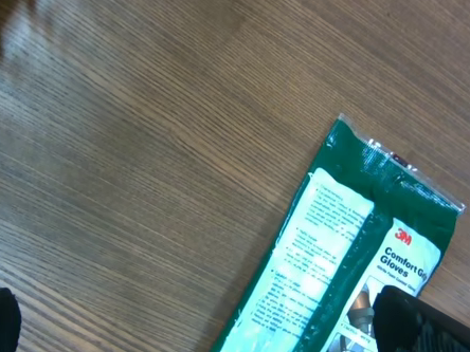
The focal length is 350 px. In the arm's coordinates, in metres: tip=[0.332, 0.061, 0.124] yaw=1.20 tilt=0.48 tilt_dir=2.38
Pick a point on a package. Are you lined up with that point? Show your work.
Package: at (365, 232)
Where the gripper would land: (157, 233)
Gap right in the image ≈ 0.149 m
Gap up in the image ≈ -0.001 m
Image right, in the arm's axes = (cos(yaw), sin(yaw)) = (cos(1.20), sin(1.20)) = (0.362, 0.932)
Image up, in the arm's axes = (-sin(yaw), cos(yaw)) = (-0.932, 0.362)
Move = gap right × image right + gap up × image up = 0.149 × (0.362, 0.932) + (-0.001) × (-0.932, 0.362) = (0.055, 0.139) m
Target = tip + move = (0.332, 0.061) + (0.055, 0.139) = (0.387, 0.200) m
Distance to move = √(0.055² + 0.139²) = 0.149 m
Lined up (within 0.02 m)? 0.149 ≥ 0.02, so no
